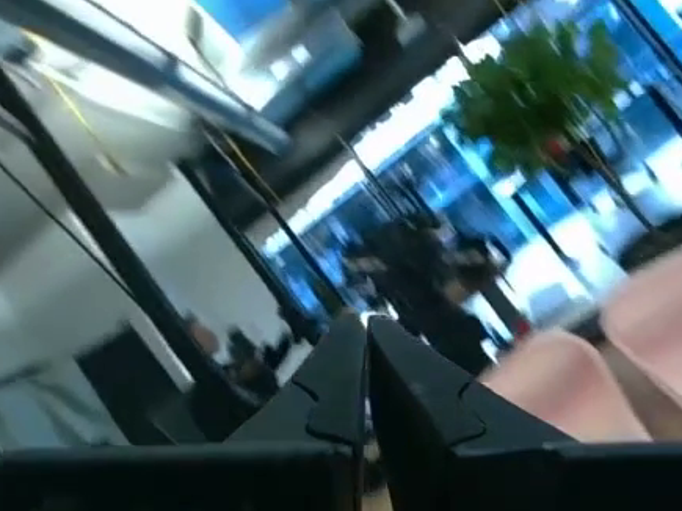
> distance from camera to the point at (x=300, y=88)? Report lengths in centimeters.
397
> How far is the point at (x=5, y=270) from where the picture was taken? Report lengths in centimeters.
366
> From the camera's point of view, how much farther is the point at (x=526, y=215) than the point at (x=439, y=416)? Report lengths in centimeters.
368
